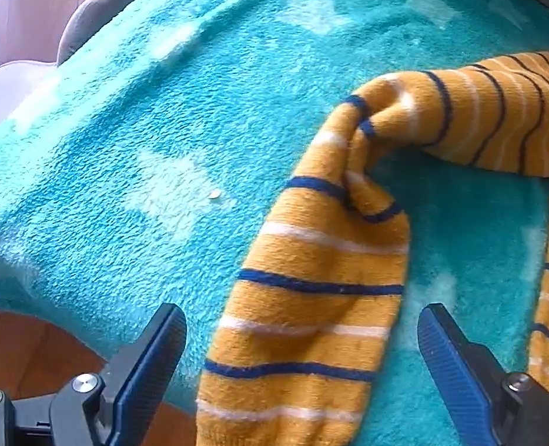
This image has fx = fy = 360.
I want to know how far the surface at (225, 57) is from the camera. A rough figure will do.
Depth: 0.22m.
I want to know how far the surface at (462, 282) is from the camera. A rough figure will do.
Depth: 0.18m.
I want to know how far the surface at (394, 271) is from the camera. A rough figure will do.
Depth: 0.16m.
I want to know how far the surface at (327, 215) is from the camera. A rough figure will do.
Depth: 0.15m.
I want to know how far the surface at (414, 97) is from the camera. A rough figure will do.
Depth: 0.14m.
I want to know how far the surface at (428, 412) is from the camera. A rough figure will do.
Depth: 0.15m.
